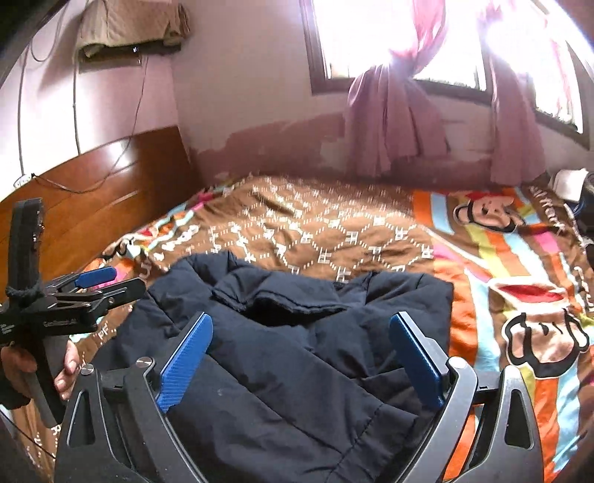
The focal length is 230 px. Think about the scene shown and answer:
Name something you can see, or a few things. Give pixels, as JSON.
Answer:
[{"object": "window", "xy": [390, 33]}]

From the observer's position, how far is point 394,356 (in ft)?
0.69

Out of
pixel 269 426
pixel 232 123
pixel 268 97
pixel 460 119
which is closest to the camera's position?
pixel 269 426

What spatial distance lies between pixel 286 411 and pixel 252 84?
1327 millimetres

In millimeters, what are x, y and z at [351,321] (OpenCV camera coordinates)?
(66, 87, 269)

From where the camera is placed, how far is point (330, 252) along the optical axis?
1.567 ft

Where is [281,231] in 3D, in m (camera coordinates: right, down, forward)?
(-0.042, -0.049, 0.571)

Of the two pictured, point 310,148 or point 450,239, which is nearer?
point 450,239

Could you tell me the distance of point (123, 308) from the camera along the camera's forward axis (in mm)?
397

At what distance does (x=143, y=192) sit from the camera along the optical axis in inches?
38.62

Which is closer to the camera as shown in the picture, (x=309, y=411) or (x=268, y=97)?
(x=309, y=411)

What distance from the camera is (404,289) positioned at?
30.1 cm

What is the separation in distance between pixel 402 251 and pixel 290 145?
0.91 metres

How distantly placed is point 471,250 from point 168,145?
1.52 m

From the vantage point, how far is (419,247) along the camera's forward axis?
15.60 inches

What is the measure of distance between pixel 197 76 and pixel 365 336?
61.32 inches

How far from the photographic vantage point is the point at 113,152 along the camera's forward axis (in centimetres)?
77.6

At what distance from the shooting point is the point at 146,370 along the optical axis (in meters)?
0.06
